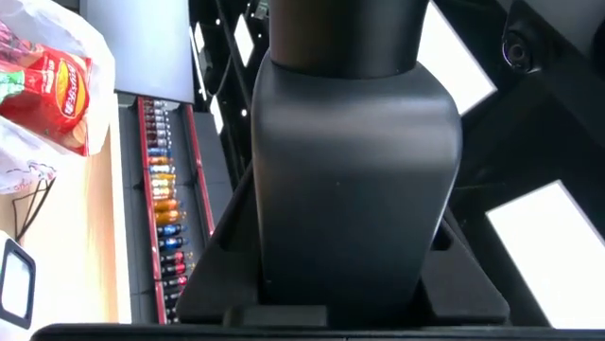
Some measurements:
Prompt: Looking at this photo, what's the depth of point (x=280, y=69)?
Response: 0.062 metres

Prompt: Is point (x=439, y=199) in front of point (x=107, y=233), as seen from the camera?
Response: yes

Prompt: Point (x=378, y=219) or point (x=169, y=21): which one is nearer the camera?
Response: point (x=378, y=219)

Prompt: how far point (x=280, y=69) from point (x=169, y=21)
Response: 1.034 metres

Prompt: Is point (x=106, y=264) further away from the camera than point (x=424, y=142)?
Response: yes

